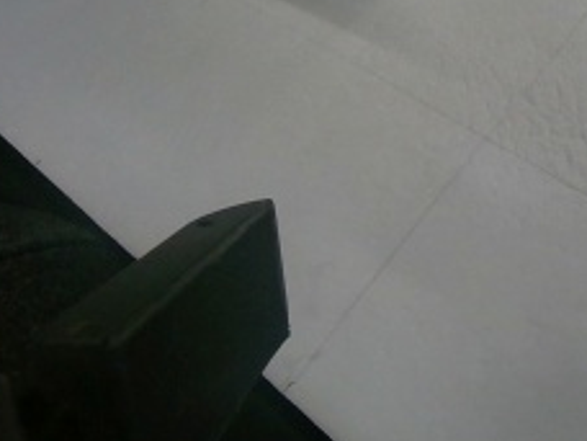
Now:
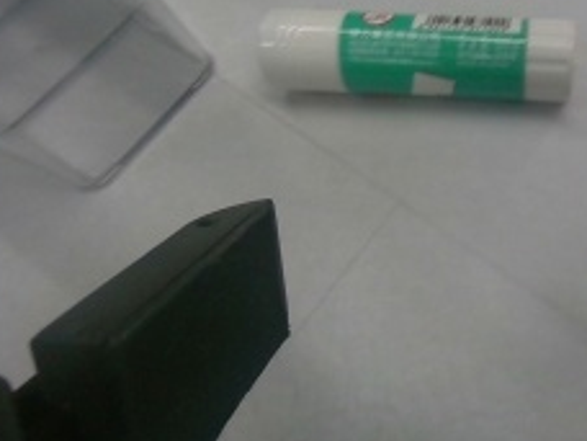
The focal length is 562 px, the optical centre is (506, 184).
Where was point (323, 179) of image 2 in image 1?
out of view
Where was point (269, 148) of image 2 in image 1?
out of view
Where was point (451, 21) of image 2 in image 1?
out of view
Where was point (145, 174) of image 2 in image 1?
out of view
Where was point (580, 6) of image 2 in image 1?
out of view
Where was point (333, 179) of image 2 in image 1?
out of view
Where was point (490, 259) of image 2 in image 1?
out of view
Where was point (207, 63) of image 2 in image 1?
out of view
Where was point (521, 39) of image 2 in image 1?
out of view
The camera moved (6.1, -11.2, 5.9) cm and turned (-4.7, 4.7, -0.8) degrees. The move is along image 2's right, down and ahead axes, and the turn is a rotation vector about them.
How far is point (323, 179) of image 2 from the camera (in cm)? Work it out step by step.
Match in image 1: out of view, so can't triangulate
Depth ≈ 17.9 cm
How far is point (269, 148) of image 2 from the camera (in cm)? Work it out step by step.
Match in image 1: out of view, so can't triangulate
Depth ≈ 18.4 cm
